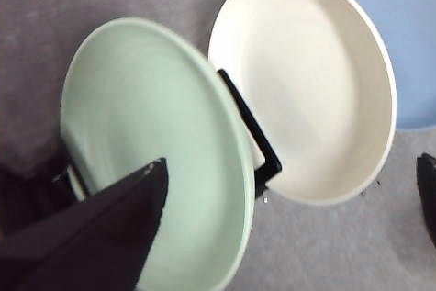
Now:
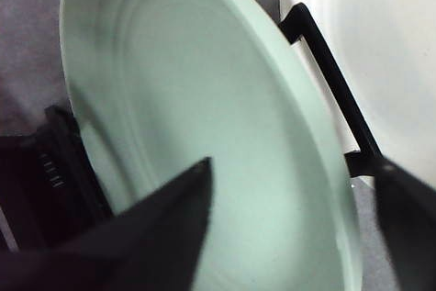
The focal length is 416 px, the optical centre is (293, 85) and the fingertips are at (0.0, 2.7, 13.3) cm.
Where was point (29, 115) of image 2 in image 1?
[24, 159]
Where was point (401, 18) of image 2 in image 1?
[283, 74]
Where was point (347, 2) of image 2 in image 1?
[251, 68]
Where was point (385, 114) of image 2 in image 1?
[283, 140]
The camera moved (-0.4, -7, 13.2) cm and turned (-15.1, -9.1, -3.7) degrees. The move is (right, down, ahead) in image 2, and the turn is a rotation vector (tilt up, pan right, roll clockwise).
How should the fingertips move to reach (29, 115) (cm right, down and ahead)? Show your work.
In image 1: (24, 159)
Lens distortion: small
Without the rotation = (24, 159) rotated by (15.1, 9.1, 3.7) degrees = (111, 33)
Parallax in x = 111 - 29 = 82 px
Pixels from centre = 111 - 293 = -182 px
Depth = (focal length · move right - pixels from centre · move ahead) / parallax = (416 · (-0.4) - (-182) · 13.2) / 82 = (-166.4 - (-2402.4)) / 82 = 2236 / 82 = 27.3 cm
Right of the camera ≈ -17.2 cm
Down from the camera ≈ 1.9 cm
From the fingertips = (right, down, depth) - fingertips = (-17.2, 1.9, 27.3) - (0.0, 2.7, 13.3) = (-17.2, -0.8, 14.0) cm
Between the fingers? no
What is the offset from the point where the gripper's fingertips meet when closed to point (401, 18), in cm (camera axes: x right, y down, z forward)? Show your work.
In image 1: (283, 74)
Lens distortion: small
Without the rotation = (283, 74) rotated by (15.1, 9.1, 3.7) degrees = (355, -38)
Parallax in y = -38 - 18 = -56 px
Pixels from centre = -38 - 85 = -123 px
Depth = (focal length · move down - pixels from centre · move ahead) / parallax = (416 · (-7) - (-123) · 13.2) / (-56) = (-2912 - (-1623.6)) / (-56) = -1288.4 / (-56) = 23.0 cm
Right of the camera = (x - centre x) · depth / focal length = (401 - 293) · 23.0 / 416 = 6.0 cm
Down from the camera = (y - centre y) · depth / focal length = (18 - 85) · 23.0 / 416 = -3.7 cm
From the fingertips = (right, down, depth) - fingertips = (6.0, -3.7, 23.0) - (0.0, 2.7, 13.3) = (6.0, -6.4, 9.7) cm
Between the fingers? no
